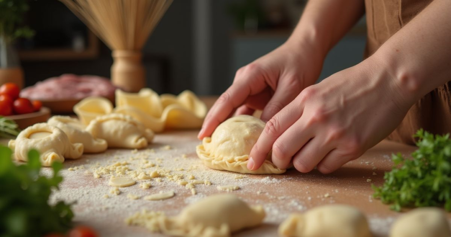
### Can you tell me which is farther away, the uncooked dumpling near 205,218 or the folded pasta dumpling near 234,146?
folded pasta dumpling

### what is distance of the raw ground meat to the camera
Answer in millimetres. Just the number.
1123

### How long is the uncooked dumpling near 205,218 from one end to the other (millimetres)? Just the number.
116

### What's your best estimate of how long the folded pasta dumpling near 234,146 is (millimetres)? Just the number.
103

